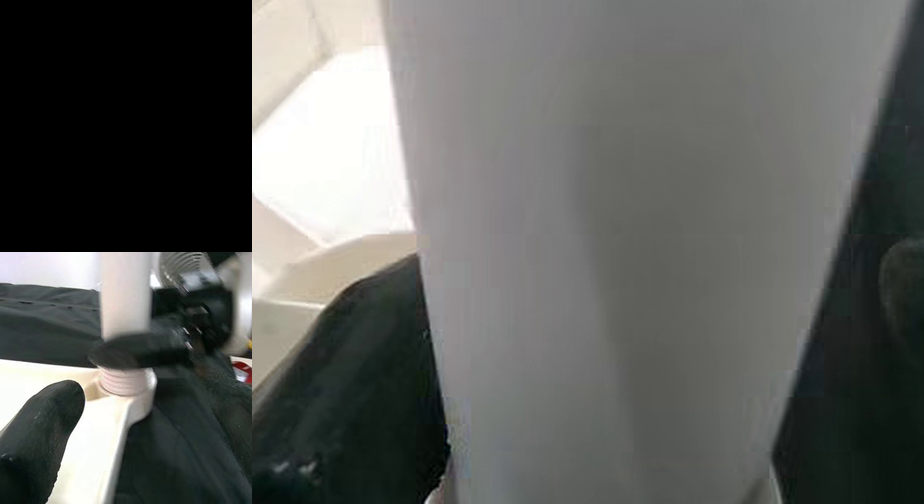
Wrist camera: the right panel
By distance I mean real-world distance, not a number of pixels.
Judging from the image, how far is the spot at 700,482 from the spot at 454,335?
Estimated: 1.1 in.
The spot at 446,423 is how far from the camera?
Close to 2.9 in.
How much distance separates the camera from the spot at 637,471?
Roughly 2.5 in from the viewpoint.
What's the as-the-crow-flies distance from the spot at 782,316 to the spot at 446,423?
About 1.4 in, straight-line.
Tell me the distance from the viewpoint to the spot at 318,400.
2.5 in, roughly.
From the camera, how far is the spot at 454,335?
About 2.5 in.
